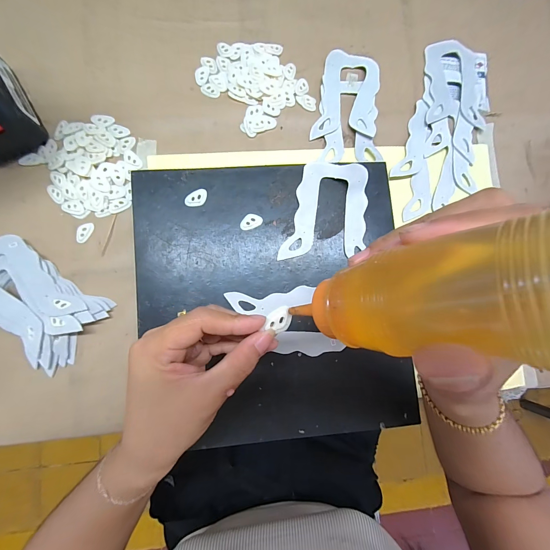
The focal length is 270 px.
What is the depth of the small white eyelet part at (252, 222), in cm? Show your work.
Endpoints: (240, 227), (262, 217)
True size: about 2.7 cm
Size in the image = sqrt((262 - 240)^2 + (227 - 217)^2) = 24 px
Depth = focal length * true size / size in the image = 270 * 2.7 / 24 = 30.4 cm
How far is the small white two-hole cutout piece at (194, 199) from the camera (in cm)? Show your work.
Endpoints: (184, 203), (207, 193)
True size: about 2.8 cm
Size in the image = sqrt((207 - 184)^2 + (203 - 193)^2) = 25 px
Depth = focal length * true size / size in the image = 270 * 2.8 / 25 = 30.2 cm
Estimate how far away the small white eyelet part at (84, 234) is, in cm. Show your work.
Endpoints: (92, 222), (77, 242)
True size: about 2.9 cm
Size in the image = sqrt((92 - 77)^2 + (242 - 222)^2) = 25 px
Depth = focal length * true size / size in the image = 270 * 2.9 / 25 = 31.3 cm
